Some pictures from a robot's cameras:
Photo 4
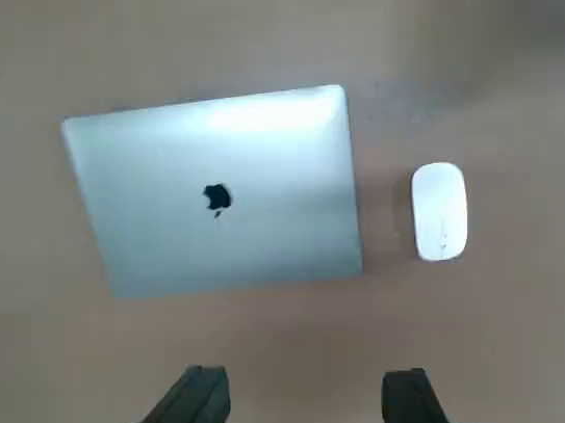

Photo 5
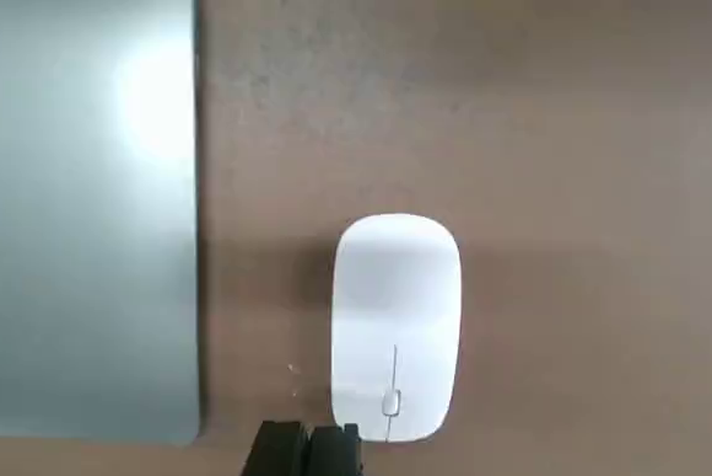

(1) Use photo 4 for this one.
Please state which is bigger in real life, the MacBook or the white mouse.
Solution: The MacBook.
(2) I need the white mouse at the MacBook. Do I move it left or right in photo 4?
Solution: Left.
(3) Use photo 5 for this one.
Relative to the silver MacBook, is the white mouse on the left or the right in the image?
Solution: Right.
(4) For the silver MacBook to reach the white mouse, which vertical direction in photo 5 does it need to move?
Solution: Down.
